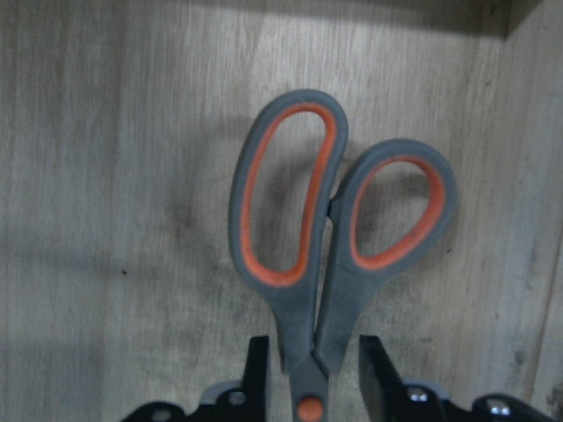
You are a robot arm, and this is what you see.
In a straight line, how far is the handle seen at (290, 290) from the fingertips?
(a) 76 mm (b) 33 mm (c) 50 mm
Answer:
b
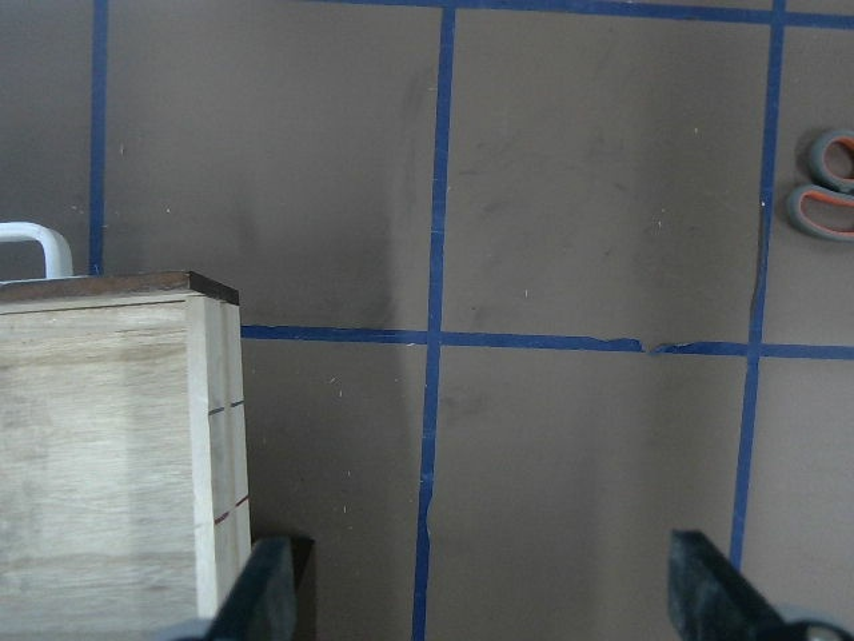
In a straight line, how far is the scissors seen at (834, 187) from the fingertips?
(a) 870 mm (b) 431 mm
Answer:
b
